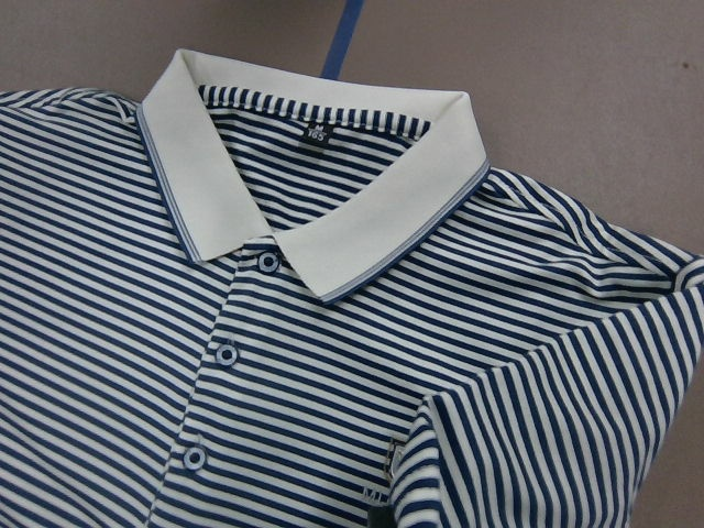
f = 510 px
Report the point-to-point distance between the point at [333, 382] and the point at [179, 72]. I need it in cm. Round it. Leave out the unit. 19
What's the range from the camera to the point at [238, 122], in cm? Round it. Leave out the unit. 28
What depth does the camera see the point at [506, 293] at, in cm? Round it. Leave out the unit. 25
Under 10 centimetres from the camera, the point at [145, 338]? no
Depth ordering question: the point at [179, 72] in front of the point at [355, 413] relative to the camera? no
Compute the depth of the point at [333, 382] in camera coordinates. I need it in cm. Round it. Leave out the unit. 24
